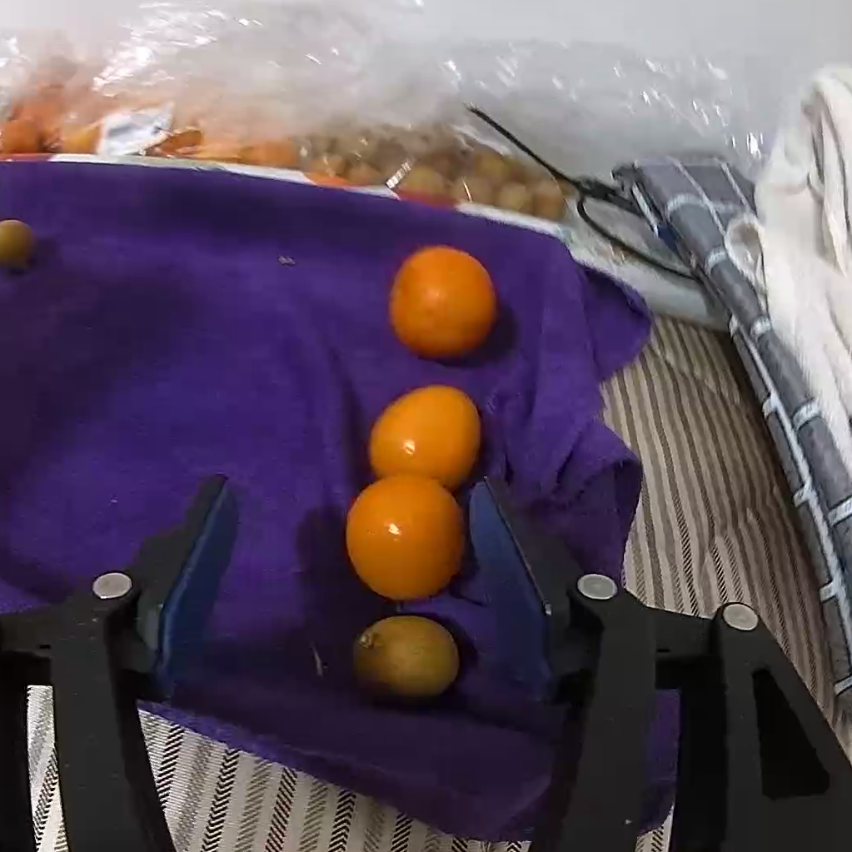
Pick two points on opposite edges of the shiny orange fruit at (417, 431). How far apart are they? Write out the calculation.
Physical size ≈ 3.2 cm
Endpoints: (374, 424), (480, 442)
Apparent size = √((480 - 374)² + (442 - 424)²) = 108 px
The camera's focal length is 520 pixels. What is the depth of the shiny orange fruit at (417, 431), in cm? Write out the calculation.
Depth = focal length × physical size / apparent size = 520 × 3.2 / 108 = 15.4 cm
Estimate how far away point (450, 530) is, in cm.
12.0
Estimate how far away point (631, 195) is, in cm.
27.2
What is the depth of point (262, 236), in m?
0.24
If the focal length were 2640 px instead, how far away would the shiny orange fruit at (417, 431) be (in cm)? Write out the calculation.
Depth = focal length × physical size / apparent size = 2640 × 3.2 / 108 = 78.2 cm
